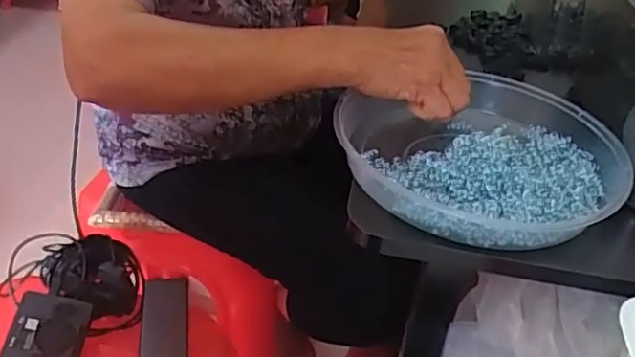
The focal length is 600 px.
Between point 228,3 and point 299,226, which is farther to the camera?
point 299,226

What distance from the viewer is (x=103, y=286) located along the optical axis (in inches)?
27.12

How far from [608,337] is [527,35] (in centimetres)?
50.5

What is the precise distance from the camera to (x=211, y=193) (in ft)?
2.58

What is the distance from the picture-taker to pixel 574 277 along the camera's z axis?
0.43 meters

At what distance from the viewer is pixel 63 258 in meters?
0.72

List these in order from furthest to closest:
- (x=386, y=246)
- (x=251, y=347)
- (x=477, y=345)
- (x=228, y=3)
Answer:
(x=251, y=347)
(x=228, y=3)
(x=477, y=345)
(x=386, y=246)

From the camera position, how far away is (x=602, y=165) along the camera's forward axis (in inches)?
20.27

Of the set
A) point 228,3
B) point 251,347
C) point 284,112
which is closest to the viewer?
point 228,3

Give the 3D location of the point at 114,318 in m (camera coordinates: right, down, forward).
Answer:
(-0.238, 0.163, 0.705)

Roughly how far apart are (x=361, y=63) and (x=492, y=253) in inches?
7.54

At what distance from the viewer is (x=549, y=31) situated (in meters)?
0.81

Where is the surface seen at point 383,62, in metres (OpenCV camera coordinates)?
(0.056, -0.100, 0.512)

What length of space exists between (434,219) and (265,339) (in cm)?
60.1

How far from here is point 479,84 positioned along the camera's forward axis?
0.61 meters

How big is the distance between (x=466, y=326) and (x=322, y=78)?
0.24 metres

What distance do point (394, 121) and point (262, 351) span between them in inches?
20.34

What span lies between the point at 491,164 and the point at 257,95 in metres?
0.20

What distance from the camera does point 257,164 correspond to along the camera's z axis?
2.579ft

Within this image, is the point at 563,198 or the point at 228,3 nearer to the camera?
the point at 563,198

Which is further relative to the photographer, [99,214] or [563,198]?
[99,214]

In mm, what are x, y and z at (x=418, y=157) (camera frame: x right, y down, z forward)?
(85, -18, 505)

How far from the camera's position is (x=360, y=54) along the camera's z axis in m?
0.51
